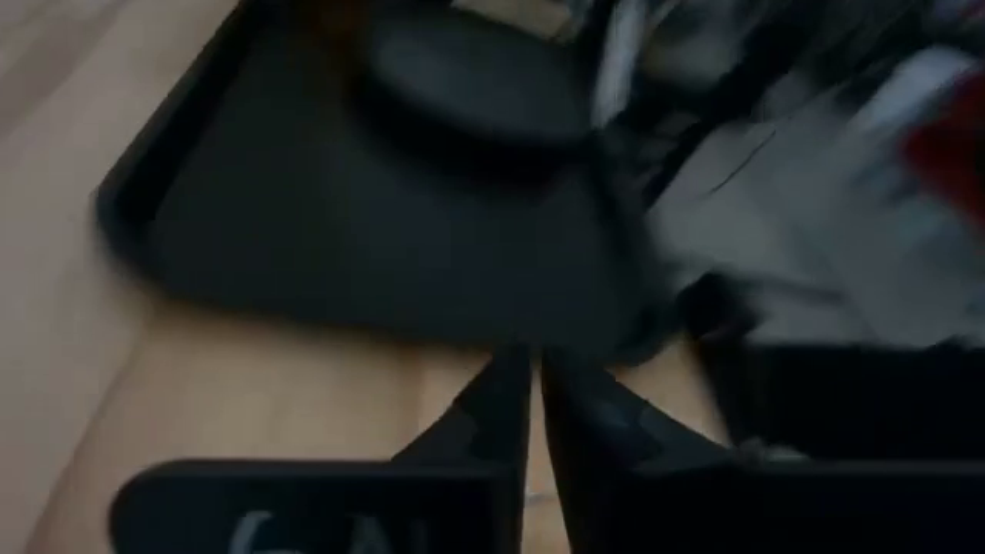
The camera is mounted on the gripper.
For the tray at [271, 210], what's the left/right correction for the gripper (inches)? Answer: Left: 6.1 inches.
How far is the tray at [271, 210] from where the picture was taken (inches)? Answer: ~12.4 inches.
